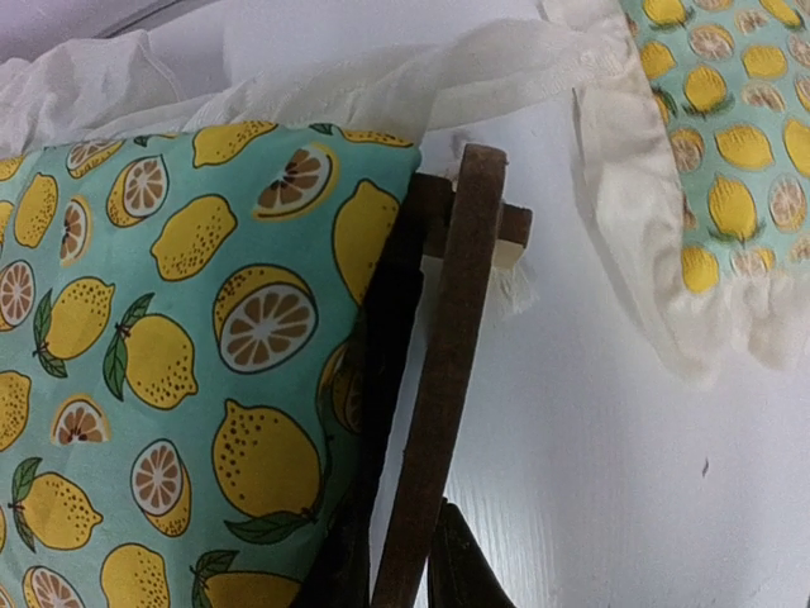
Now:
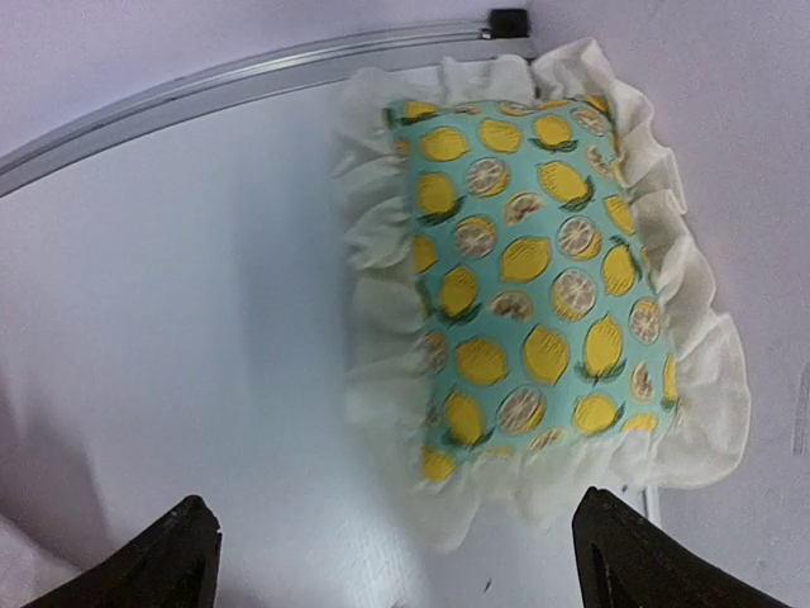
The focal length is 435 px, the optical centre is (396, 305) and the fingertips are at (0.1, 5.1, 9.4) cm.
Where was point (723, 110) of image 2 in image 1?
out of view
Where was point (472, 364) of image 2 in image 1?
[734, 148]
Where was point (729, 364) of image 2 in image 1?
out of view
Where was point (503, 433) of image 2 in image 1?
[776, 226]
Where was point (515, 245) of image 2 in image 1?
[752, 49]
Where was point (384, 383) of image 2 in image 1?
[636, 179]
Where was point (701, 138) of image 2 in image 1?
out of view
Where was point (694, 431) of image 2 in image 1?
out of view
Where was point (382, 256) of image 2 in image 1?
[609, 68]
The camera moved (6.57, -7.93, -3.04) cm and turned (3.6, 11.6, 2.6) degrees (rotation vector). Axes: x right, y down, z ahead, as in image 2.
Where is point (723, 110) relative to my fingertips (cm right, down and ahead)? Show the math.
Same point in image 1: out of view, so can't triangulate
Depth by eye ~ 15.1 cm
Right of the camera ~ 15.5 cm
Down from the camera ~ -9.2 cm
From the fingertips = (right, down, depth) - fingertips = (15.5, -9.2, 15.1) - (0.1, 5.1, 9.4) = (15.4, -14.3, 5.7) cm
If I closed now, would that point be between the fingertips? no
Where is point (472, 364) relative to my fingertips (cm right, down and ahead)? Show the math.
Same point in image 1: (734, 148)
Lens distortion: too large to triangulate
Depth by eye ~ 17.8 cm
Right of the camera = (x - centre x) * depth / focal length = (472 - 396) * 17.8 / 435 = 3.1 cm
Down from the camera = (y - centre y) * depth / focal length = (364 - 305) * 17.8 / 435 = 2.4 cm
From the fingertips = (right, down, depth) - fingertips = (3.1, 2.4, 17.8) - (0.1, 5.1, 9.4) = (3.0, -2.7, 8.4) cm
If I closed now, would that point be between the fingertips? no
